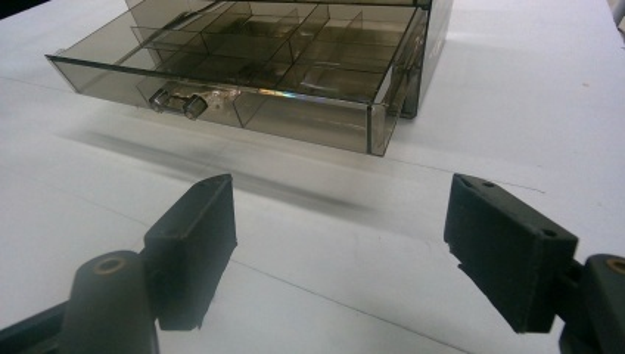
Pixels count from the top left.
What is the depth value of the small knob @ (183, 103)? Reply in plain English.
Relative to the camera, the small knob @ (183, 103) sits at a depth of 17.5 cm.
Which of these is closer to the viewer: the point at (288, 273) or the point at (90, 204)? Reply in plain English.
Of the point at (288, 273) and the point at (90, 204), the one in front from the camera's view is the point at (288, 273).
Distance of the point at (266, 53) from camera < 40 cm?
Yes
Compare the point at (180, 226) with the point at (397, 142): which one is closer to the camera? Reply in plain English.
Comparing the point at (180, 226) and the point at (397, 142), the smaller distance from the camera belongs to the point at (180, 226).
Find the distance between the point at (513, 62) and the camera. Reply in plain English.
The depth of the point at (513, 62) is 25.3 cm.
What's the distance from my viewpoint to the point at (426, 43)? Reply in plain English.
The estimated depth of the point at (426, 43) from the camera is 18.0 cm.
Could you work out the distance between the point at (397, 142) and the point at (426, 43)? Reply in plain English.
The point at (397, 142) and the point at (426, 43) are 5.9 cm apart.
